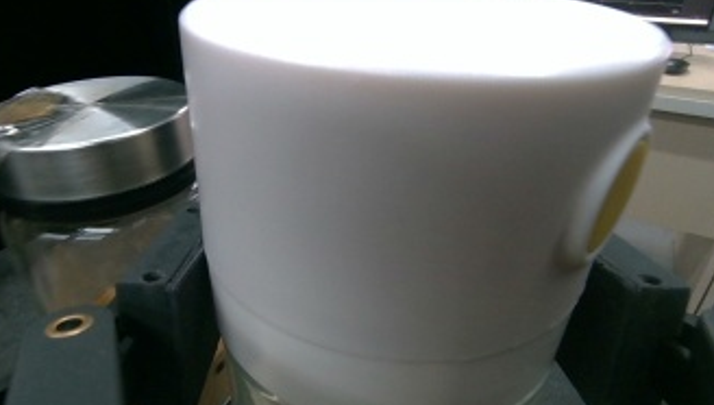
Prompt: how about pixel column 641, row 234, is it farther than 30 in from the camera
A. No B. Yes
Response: B

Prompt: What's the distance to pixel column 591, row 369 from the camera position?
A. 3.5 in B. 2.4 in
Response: A

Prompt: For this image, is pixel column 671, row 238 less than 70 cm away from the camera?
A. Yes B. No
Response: B

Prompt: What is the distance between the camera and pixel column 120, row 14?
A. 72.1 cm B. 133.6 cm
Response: B

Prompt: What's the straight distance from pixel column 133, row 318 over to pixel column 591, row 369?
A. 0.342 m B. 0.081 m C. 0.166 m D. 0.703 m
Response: B

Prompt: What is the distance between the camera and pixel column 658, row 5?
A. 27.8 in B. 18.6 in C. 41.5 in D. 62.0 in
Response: D

